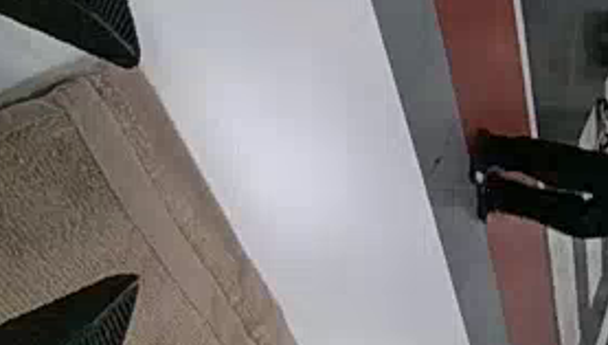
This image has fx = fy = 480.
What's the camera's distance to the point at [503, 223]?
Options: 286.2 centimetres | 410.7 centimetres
286.2 centimetres
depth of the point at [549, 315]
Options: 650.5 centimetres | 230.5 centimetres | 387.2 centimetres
387.2 centimetres
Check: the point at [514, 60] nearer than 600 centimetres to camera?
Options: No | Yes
Yes
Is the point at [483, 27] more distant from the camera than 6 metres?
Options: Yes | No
No
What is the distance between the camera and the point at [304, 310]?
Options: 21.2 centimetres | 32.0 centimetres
32.0 centimetres
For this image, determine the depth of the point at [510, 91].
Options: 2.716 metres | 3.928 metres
2.716 metres
